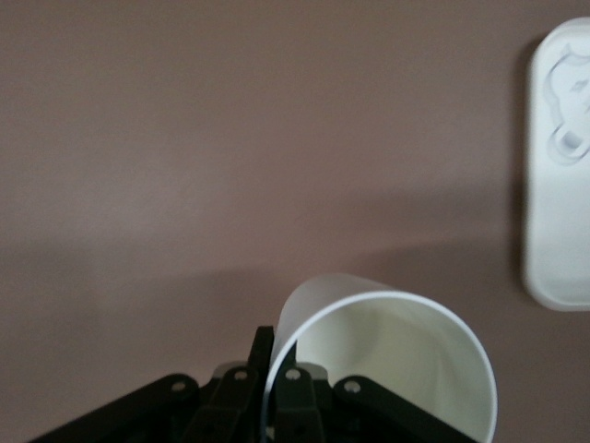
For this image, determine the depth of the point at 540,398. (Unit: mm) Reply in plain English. Looking through the camera, the point at 540,398 is about 302 mm away.
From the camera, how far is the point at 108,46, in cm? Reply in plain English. The point at 108,46 sits 28.6 cm from the camera.
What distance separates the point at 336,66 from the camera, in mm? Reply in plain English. The point at 336,66 has a depth from the camera of 286 mm.
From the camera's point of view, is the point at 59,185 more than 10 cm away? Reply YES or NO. YES
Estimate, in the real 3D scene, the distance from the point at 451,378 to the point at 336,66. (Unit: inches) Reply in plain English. The actual distance between the point at 451,378 and the point at 336,66 is close to 9.4 in.
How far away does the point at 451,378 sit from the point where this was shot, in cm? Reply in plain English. Measured from the camera, the point at 451,378 is 14.8 cm away.
